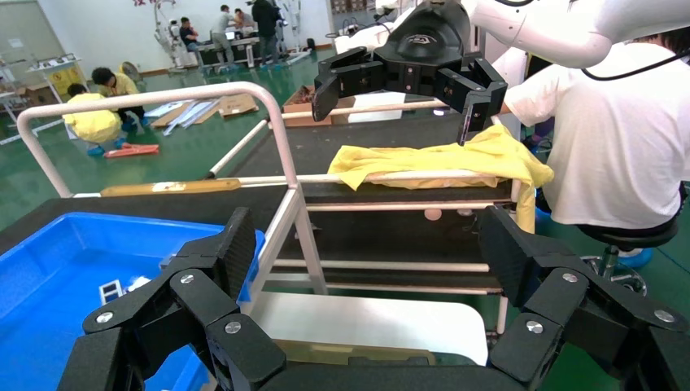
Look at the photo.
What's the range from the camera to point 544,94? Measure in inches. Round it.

Close to 49 inches.

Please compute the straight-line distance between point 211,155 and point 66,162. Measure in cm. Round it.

roughly 153 centimeters

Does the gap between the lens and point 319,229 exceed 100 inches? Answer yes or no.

No.

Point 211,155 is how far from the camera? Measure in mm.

That's 3772 millimeters.

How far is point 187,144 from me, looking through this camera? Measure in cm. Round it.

I'd estimate 403 centimeters.

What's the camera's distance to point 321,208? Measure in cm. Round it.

I'd estimate 120 centimeters.

